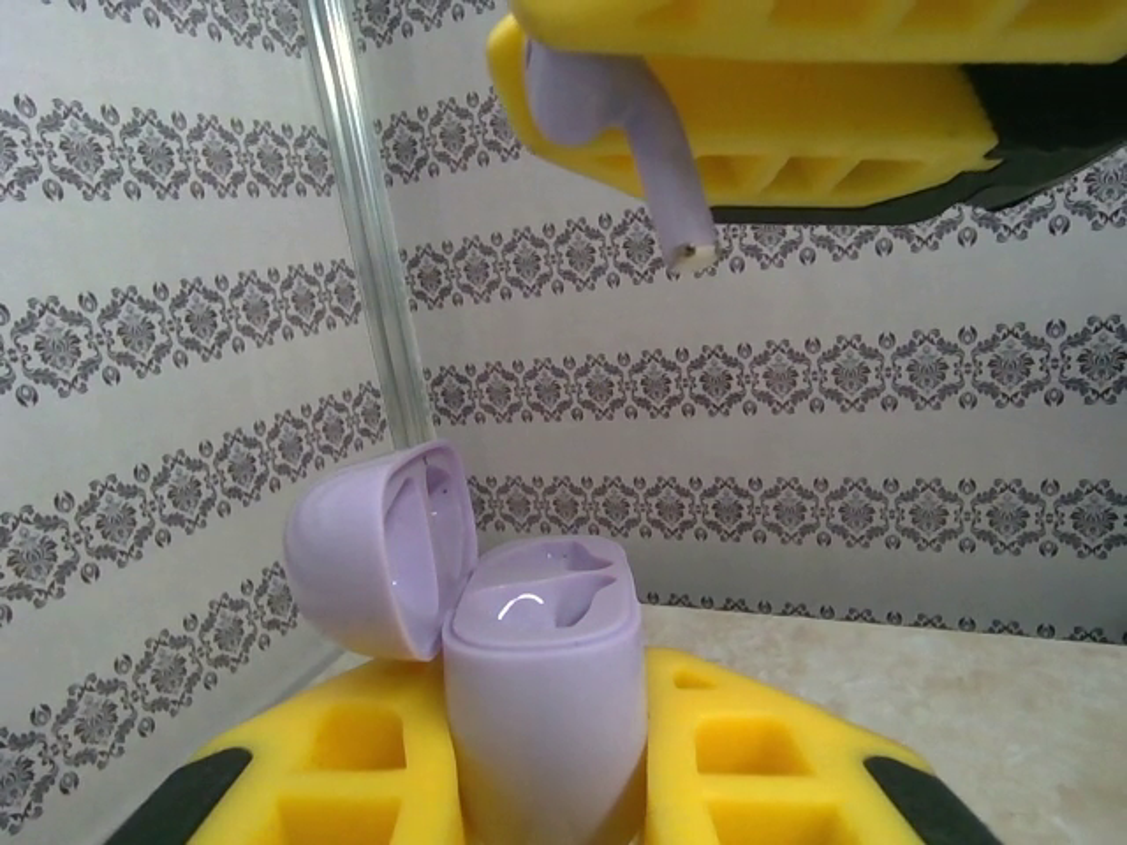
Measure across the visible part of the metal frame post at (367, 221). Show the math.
True span ≈ 4.5 cm
Edges: (348, 225), (389, 217)
Apparent span = √((389 - 348)² + (225 - 217)²) = 42 px
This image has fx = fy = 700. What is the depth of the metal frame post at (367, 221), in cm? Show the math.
Distance = focal length × true span / apparent span = 700 × 4.5 / 42 = 75.0 cm
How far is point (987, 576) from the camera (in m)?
0.605
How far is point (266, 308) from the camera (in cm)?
65.2
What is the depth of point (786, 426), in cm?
64.3
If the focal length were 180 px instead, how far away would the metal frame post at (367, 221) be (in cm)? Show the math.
Distance = focal length × true span / apparent span = 180 × 4.5 / 42 = 19.3 cm
